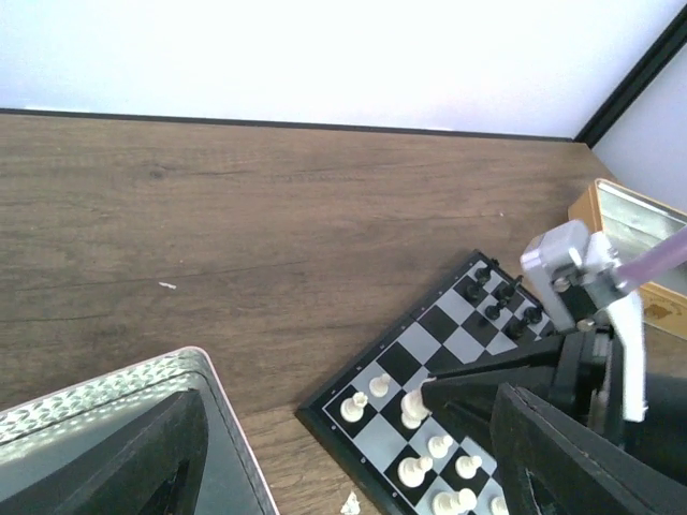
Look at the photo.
In terms of distance to the camera, between the spot at [312, 458] and the spot at [589, 447] the larger belongs to the spot at [312, 458].
In this photo, of the spot at [276, 400] and the spot at [287, 87], the more distant one is the spot at [287, 87].
The spot at [589, 447] and the spot at [276, 400] are 299 mm apart.
The spot at [192, 165] lies at roughly 471 mm from the camera.
Between the spot at [638, 327] and the spot at [214, 96], the one that lies farther from the camera is the spot at [214, 96].
